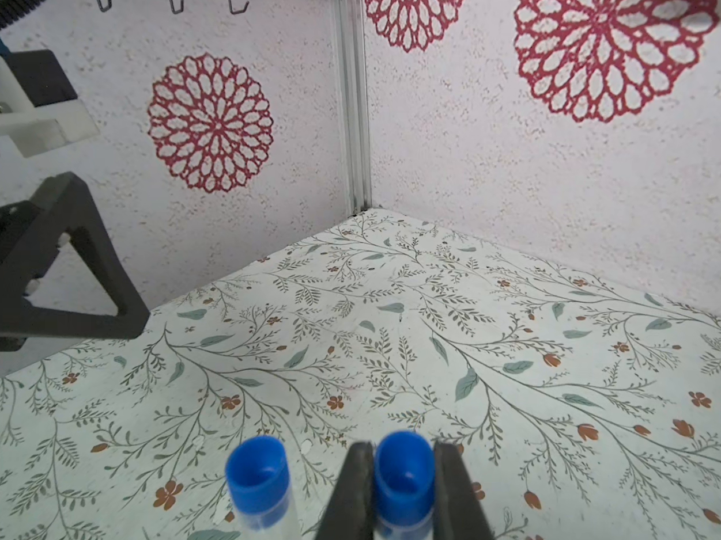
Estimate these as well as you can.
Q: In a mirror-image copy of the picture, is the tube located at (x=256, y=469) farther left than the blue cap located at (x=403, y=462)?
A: no
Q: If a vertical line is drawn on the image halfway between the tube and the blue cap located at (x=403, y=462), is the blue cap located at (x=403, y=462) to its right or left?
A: right
